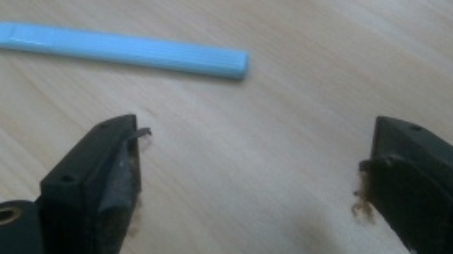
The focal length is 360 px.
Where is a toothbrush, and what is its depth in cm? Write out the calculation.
Position in the image: (87, 46)
Opposite edges: (58, 55), (61, 29)
Span in the image = √((61 − 58)² + (55 − 29)²) = 26 px
True span ≈ 1.2 cm
Distance from the camera = focal length × true span ÷ span in the image = 360 × 1.2 ÷ 26 = 16.6 cm
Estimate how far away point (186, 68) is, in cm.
15.2
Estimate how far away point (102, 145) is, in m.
0.08
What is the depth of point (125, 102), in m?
0.15
